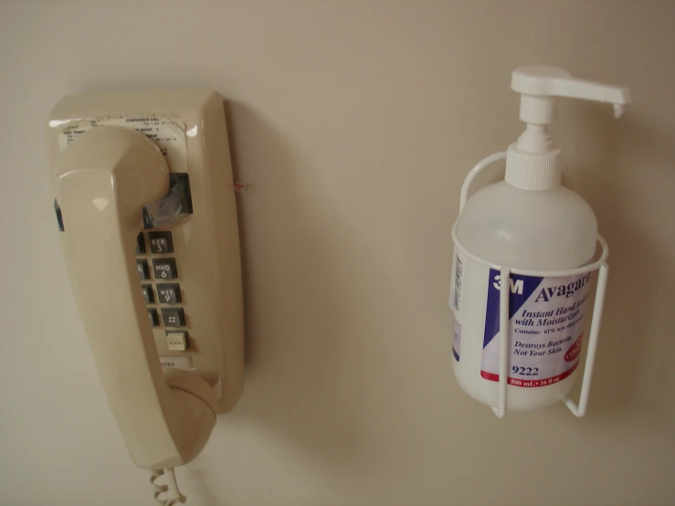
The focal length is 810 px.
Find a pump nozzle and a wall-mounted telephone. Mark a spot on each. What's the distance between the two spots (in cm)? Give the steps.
Pump nozzle: at (542, 112), depth ≈ 43.1 cm
Wall-mounted telephone: at (154, 263), depth ≈ 49.4 cm
Offset in the image plane ≈ 23.5 cm
Depth offset = 49.4 - 43.1 = 6.3 cm
Straight-line distance = √(offset in the image plane² + depth offset²) = √(23.5² + 6.3²) = 24.3 cm
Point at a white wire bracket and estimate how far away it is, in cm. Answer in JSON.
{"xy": [543, 274], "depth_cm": 43.2}
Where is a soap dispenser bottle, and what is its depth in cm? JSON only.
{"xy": [529, 260], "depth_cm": 43.7}
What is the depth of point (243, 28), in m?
0.476
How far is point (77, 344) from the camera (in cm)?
59.2
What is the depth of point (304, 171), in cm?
50.7
